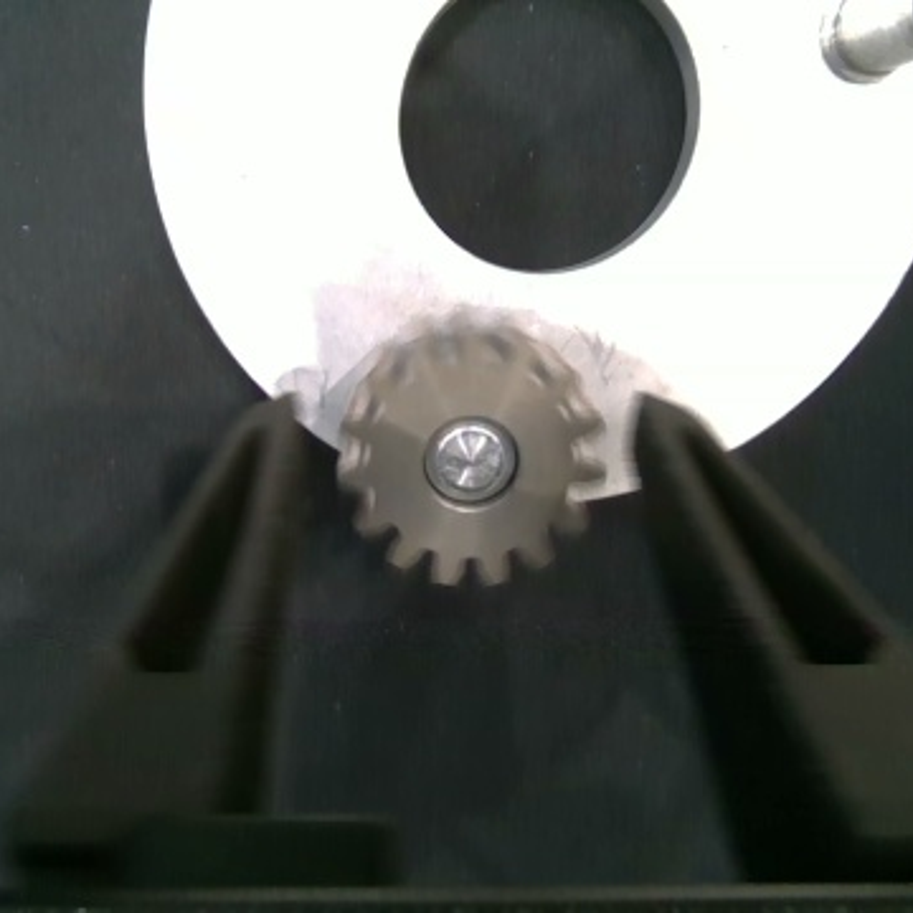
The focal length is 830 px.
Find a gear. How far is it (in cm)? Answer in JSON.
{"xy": [470, 419], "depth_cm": 12.0}
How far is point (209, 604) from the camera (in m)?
0.09
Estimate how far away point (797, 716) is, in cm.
7.2
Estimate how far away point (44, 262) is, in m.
0.15
